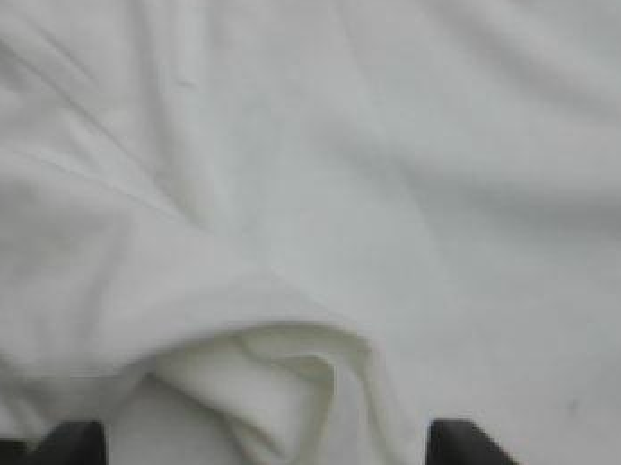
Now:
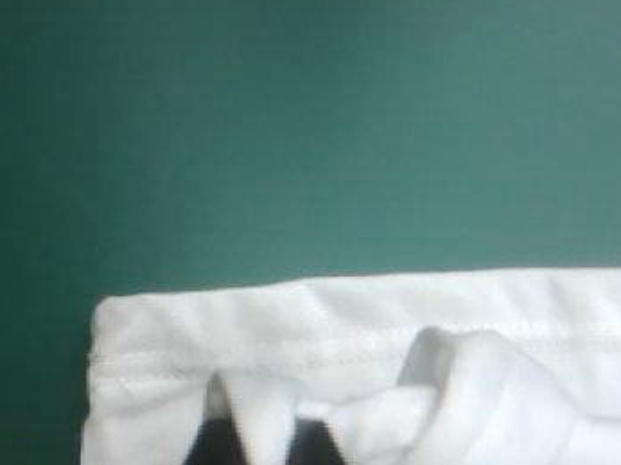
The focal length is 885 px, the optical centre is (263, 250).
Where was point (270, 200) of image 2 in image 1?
out of view
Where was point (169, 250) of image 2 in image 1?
out of view
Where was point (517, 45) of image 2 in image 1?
out of view
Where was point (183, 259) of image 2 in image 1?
out of view
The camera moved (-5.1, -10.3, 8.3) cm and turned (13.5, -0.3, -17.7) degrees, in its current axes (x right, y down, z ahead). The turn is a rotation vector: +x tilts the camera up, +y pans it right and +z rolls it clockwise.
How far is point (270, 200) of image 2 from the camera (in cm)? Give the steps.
Same point in image 1: out of view, so can't triangulate
Depth by eye ≈ 23.5 cm
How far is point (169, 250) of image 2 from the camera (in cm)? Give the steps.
Same point in image 1: out of view, so can't triangulate
Depth by eye ≈ 22.8 cm
